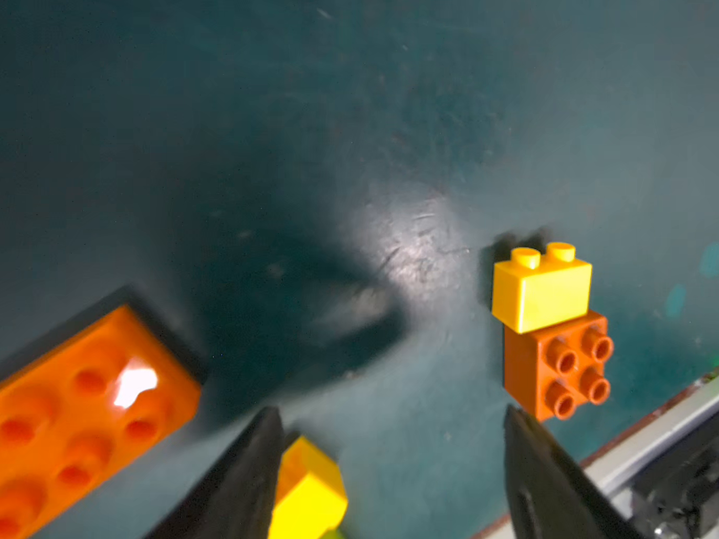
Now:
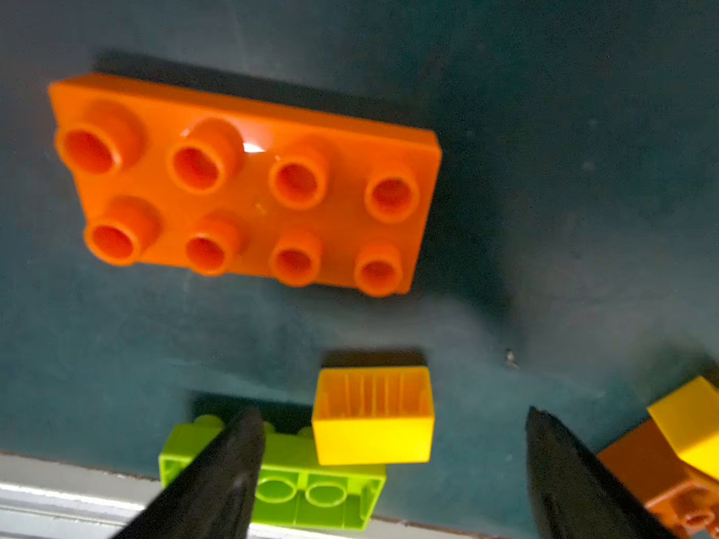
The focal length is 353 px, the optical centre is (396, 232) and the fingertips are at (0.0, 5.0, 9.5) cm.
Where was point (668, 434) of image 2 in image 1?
[507, 322]
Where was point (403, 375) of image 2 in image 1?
[288, 460]
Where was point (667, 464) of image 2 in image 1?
[525, 343]
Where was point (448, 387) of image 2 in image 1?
[339, 433]
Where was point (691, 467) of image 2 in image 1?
[537, 331]
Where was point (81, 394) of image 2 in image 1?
out of view
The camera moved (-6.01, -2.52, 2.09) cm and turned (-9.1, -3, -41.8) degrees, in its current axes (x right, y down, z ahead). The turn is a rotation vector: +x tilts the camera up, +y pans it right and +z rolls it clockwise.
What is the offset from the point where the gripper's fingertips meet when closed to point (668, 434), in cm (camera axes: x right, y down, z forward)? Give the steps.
Match in image 1: (507, 322)
Lens distortion: small
Without the rotation = (507, 322) rotated by (9.1, 3, 41.8) degrees = (454, 325)
Shift in x = 454 - 668 = -214 px
Pixels from centre = 454 - 396 = 58 px
Depth = (focal length * move right - pixels from centre * move ahead) / shift = (353 * (-6.01) - 58 * 2.09) / (-214) = (-2121.53 - 121.22) / (-214) = -2242.75 / (-214) = 10.5 cm
Right of the camera: about 8.1 cm
Down from the camera: about 5.7 cm
Offset = (right, down, depth) - fingertips = (8.1, 5.7, 10.5) - (0.0, 5.0, 9.5) = (8.1, 0.7, 1.0) cm
Would closing now pinch that exact spot? no
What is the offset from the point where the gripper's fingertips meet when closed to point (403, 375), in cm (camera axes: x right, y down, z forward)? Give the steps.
Match in image 1: (288, 460)
Lens distortion: small
Without the rotation = (288, 460) rotated by (9.1, 3, 41.8) degrees = (218, 279)
Shift in x = 218 - 403 = -185 px
Pixels from centre = 218 - 396 = -178 px
Depth = (focal length * move right - pixels from centre * move ahead) / shift = (353 * (-6.01) - (-178) * 2.09) / (-185) = (-2121.53 - (-372.02)) / (-185) = -1749.51 / (-185) = 9.5 cm
Right of the camera: about 0.2 cm
Down from the camera: about 3.6 cm
Offset = (right, down, depth) - fingertips = (0.2, 3.6, 9.5) - (0.0, 5.0, 9.5) = (0.2, -1.4, 0.0) cm
Would closing now pinch that exact spot? maybe
